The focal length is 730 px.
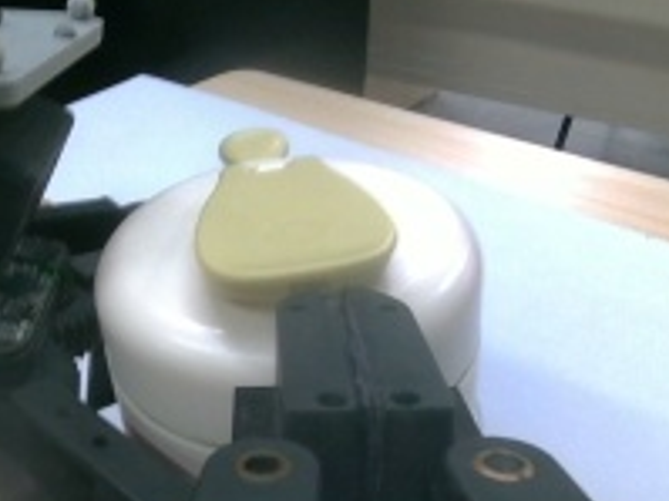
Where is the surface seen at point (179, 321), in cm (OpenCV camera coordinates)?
(-2.6, 1.2, 12.0)

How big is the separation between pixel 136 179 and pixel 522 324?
9.47 inches

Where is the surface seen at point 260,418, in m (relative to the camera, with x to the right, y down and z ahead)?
(-0.009, 0.020, 0.084)

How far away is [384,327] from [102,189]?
1.174 ft

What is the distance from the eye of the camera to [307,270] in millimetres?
99

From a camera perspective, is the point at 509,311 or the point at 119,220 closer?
the point at 119,220

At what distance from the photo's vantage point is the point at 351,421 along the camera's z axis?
2.99 inches

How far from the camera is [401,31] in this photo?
1651mm

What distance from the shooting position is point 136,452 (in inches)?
4.86

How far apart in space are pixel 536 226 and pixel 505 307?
69 mm

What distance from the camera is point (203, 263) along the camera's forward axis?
0.103 meters

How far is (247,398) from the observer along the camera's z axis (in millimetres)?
87

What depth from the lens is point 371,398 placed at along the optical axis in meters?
0.078

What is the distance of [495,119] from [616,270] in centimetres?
168.5

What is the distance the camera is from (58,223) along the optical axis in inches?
7.36

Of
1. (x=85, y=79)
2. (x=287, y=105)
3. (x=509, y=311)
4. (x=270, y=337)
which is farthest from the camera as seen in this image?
(x=85, y=79)

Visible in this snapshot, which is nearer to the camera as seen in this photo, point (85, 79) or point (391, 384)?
point (391, 384)

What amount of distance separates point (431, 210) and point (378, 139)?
0.373 meters

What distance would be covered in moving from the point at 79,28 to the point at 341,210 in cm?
7.4

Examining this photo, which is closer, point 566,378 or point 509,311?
point 566,378

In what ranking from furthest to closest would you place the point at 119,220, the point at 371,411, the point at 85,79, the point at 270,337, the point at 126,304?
the point at 85,79 → the point at 119,220 → the point at 126,304 → the point at 270,337 → the point at 371,411

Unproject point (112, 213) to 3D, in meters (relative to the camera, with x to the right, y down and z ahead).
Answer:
(-0.061, -0.010, 0.198)

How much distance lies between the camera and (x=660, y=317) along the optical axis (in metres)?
0.302
